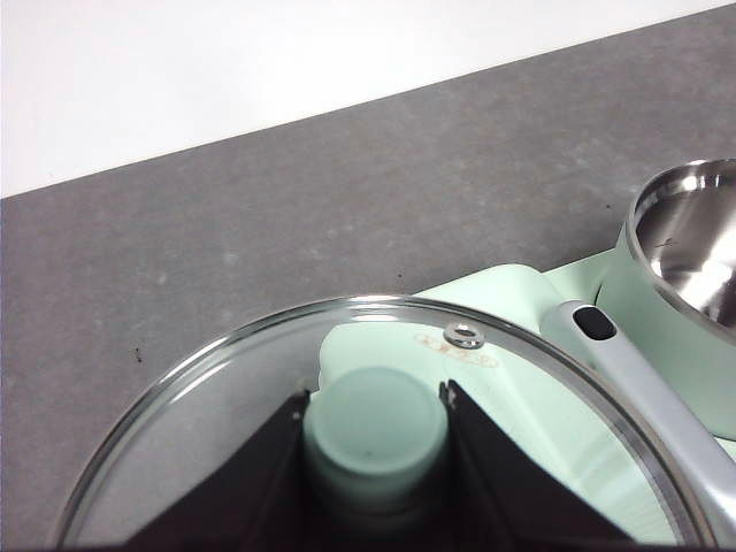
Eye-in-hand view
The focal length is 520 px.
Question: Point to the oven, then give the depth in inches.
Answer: I can't tell, because I don't see any oven.

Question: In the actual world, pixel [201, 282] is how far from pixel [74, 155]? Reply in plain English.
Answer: Straight line: 9.5 inches.

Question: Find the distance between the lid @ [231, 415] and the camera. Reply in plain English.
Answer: About 6.3 inches.

